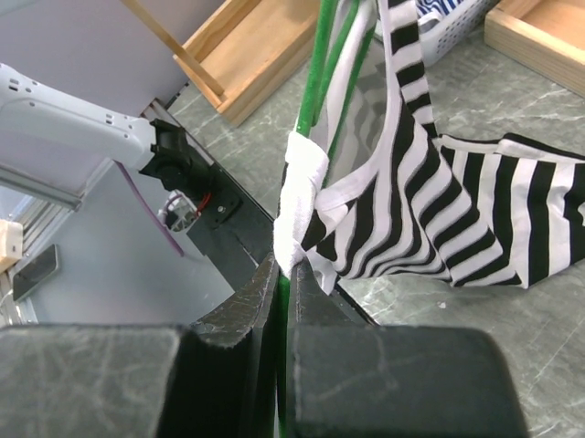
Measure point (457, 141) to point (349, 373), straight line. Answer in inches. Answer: 20.6
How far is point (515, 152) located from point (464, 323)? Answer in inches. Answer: 8.9
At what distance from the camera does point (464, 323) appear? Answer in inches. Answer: 16.6
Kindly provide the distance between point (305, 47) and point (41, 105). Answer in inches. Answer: 16.7
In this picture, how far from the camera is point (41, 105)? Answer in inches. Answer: 16.5
